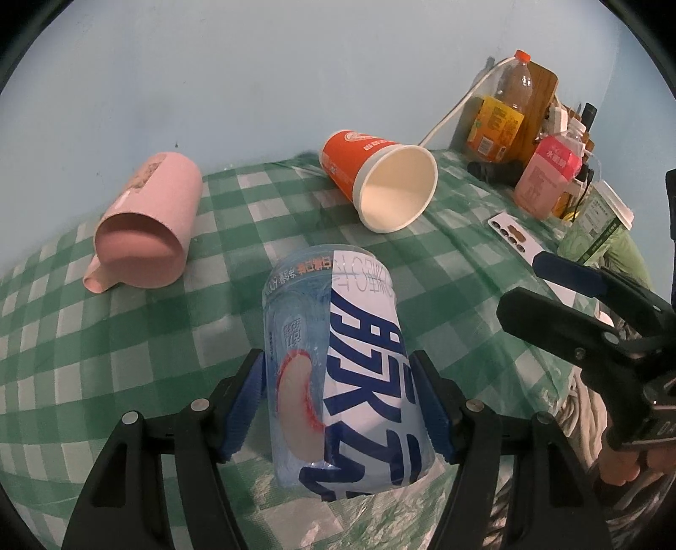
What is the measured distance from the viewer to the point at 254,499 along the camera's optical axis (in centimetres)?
9.8

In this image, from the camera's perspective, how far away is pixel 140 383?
122mm

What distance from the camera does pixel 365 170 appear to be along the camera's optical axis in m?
0.188

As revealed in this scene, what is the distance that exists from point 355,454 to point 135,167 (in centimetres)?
32.1

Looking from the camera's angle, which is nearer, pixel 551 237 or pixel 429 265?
pixel 429 265

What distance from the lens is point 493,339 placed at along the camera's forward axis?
185mm

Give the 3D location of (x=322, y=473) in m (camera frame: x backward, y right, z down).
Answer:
(-0.067, -0.005, 0.060)

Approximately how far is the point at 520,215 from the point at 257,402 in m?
0.424

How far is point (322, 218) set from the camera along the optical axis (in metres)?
0.240

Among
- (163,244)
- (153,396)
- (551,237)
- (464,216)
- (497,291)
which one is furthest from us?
(551,237)

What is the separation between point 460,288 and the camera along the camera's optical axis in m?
0.213

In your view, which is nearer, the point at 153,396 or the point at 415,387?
the point at 415,387

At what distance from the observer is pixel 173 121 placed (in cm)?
19.1

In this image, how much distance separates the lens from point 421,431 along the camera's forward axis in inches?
3.23

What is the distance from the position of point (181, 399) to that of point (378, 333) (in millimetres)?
122

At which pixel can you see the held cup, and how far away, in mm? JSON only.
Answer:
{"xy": [349, 374], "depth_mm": 87}

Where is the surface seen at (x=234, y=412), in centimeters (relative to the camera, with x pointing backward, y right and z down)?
(-7.4, -3.4, 4.2)

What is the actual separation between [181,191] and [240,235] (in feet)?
0.225
